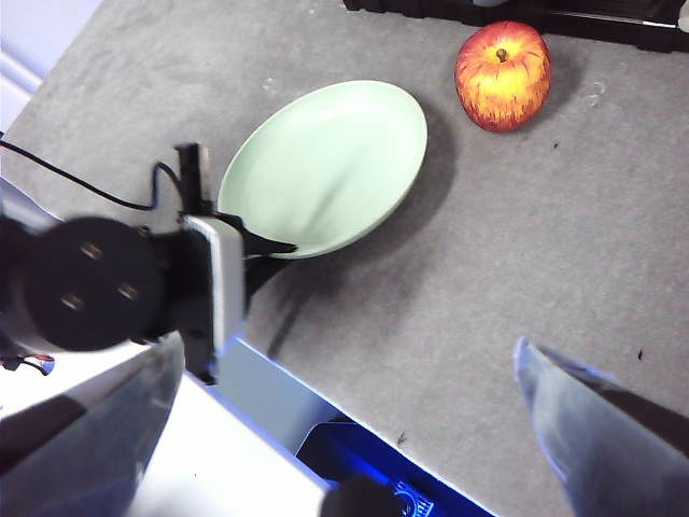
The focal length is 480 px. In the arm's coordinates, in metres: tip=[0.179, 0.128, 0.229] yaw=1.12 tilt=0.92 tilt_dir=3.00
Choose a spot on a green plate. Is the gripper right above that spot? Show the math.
Green plate: at (331, 164)
Going straight down, the gripper lands at: (474, 446)
Offset right in the picture ≈ -0.102 m
Offset up in the picture ≈ 0.246 m
Picture right, in the arm's axes = (cos(yaw), sin(yaw)) = (cos(1.12), sin(1.12)) = (0.436, 0.900)
Picture up, in the arm's axes = (-sin(yaw), cos(yaw)) = (-0.900, 0.436)
Move = offset right × picture right + offset up × picture up = -0.102 × (0.436, 0.900) + 0.246 × (-0.900, 0.436) = (-0.266, 0.015) m
Target = tip + move = (0.179, 0.128) + (-0.266, 0.015) = (-0.087, 0.143) m
Distance to move = √((-0.266)² + 0.015²) = 0.266 m
Lined up (within 0.02 m)? 0.266 ≥ 0.02, so no
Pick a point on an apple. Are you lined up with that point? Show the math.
Apple: at (503, 61)
Going straight down, the gripper lands at: (474, 446)
Offset right in the picture ≈ 0.057 m
Offset up in the picture ≈ 0.245 m
Picture right, in the arm's axes = (cos(yaw), sin(yaw)) = (cos(1.12), sin(1.12)) = (0.436, 0.900)
Picture up, in the arm's axes = (-sin(yaw), cos(yaw)) = (-0.900, 0.436)
Move = offset right × picture right + offset up × picture up = 0.057 × (0.436, 0.900) + 0.245 × (-0.900, 0.436) = (-0.196, 0.158) m
Target = tip + move = (0.179, 0.128) + (-0.196, 0.158) = (-0.017, 0.286) m
Distance to move = √((-0.196)² + 0.158²) = 0.252 m
Lined up (within 0.02 m)? 0.252 ≥ 0.02, so no
